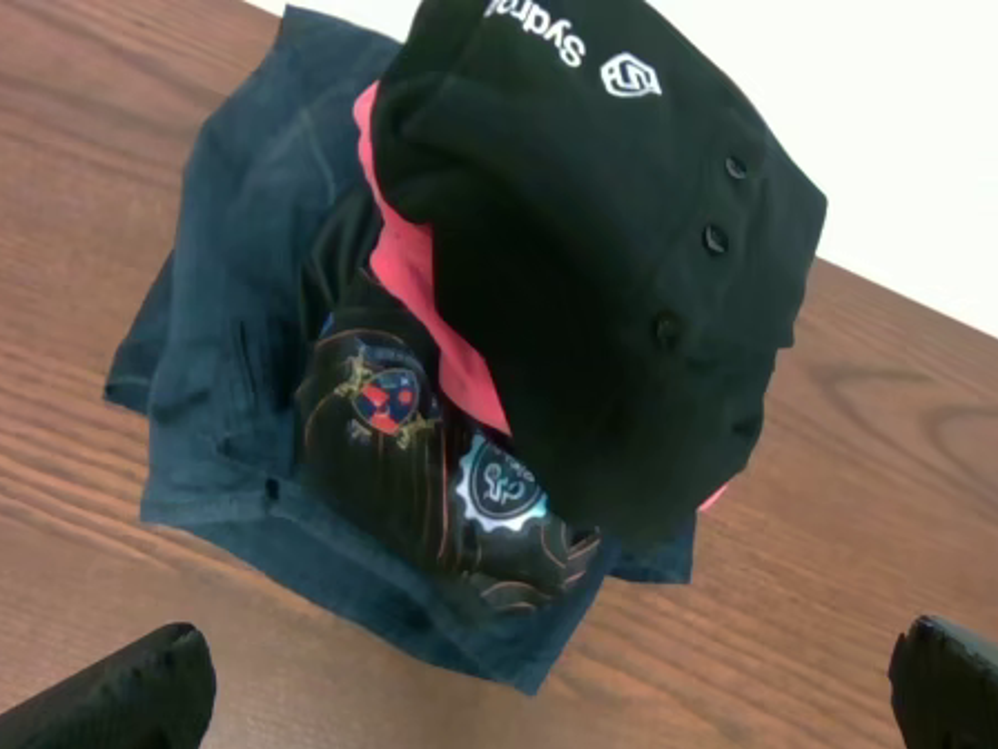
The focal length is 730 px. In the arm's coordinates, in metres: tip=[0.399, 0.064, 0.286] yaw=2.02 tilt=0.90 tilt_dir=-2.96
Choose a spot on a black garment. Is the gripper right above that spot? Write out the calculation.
Black garment: pixel (598, 177)
Spot straight below the gripper: (356, 694)
Offset right in the image ~ 0.046 m
Offset up in the image ~ 0.167 m
Image right, in the arm's axes = (cos(yaw), sin(yaw)) = (cos(2.02), sin(2.02)) = (-0.434, 0.901)
Image up, in the arm's axes = (-sin(yaw), cos(yaw)) = (-0.901, -0.434)
Move = offset right * image right + offset up * image up = 0.046 * (-0.434, 0.901) + 0.167 * (-0.901, -0.434) = (-0.170, -0.031) m
New position = tip + move = (0.399, 0.064) + (-0.170, -0.031) = (0.229, 0.033) m
Distance to move = sqrt((-0.170)**2 + (-0.031)**2) = 0.173 m
Lined up (within 0.02 m)? 0.173 >= 0.02, so no
